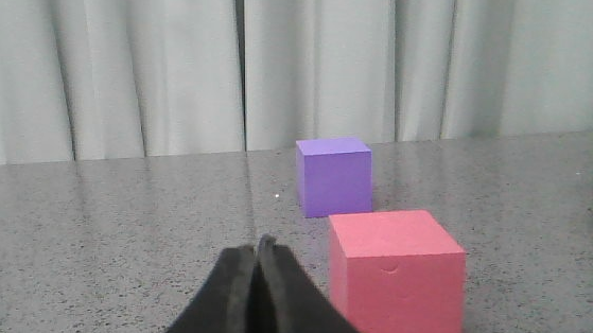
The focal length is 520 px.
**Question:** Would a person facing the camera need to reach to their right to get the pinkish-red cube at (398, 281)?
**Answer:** no

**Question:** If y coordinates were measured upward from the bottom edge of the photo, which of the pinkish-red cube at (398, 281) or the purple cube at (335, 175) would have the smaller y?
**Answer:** the pinkish-red cube

